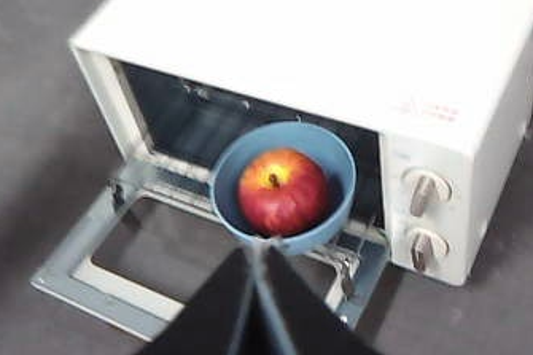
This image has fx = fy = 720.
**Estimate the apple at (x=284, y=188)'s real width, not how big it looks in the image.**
7 centimetres

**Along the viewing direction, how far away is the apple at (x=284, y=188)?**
56 centimetres

